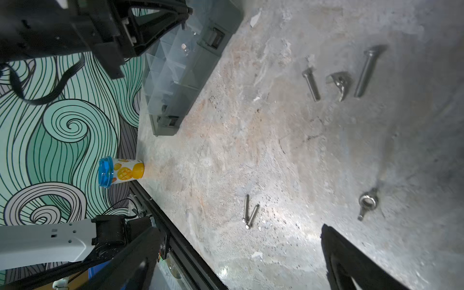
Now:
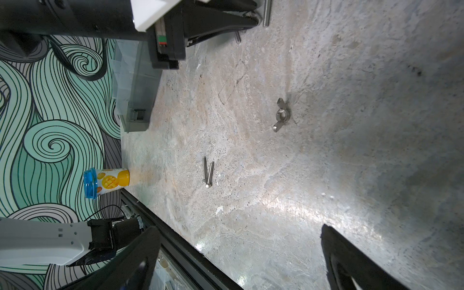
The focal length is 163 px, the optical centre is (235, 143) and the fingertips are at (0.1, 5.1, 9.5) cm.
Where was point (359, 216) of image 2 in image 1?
out of view
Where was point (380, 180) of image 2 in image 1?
out of view
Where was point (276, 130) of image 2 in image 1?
[361, 219]
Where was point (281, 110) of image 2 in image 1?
[369, 198]
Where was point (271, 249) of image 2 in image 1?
out of view
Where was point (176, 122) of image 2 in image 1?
[215, 143]
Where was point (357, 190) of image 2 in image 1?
out of view
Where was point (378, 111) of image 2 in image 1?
out of view
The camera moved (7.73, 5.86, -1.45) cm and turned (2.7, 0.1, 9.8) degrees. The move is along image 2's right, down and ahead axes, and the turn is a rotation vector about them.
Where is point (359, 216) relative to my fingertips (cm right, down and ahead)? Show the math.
In image 1: out of view, so can't triangulate
Depth ≈ 11.8 cm
Right of the camera ≈ 9.0 cm
Down from the camera ≈ 4.9 cm
Offset = (right, down, depth) - fingertips = (9.0, 4.9, 11.8) - (0.1, 5.1, 9.5) = (8.9, -0.2, 2.3) cm
Between the fingers? no
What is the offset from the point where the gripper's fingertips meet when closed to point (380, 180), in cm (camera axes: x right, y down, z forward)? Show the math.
In image 1: out of view, so can't triangulate
Depth ≈ 11.0 cm
Right of the camera ≈ 9.8 cm
Down from the camera ≈ 2.3 cm
Offset = (right, down, depth) - fingertips = (9.8, 2.3, 11.0) - (0.1, 5.1, 9.5) = (9.7, -2.8, 1.5) cm
Between the fingers? no
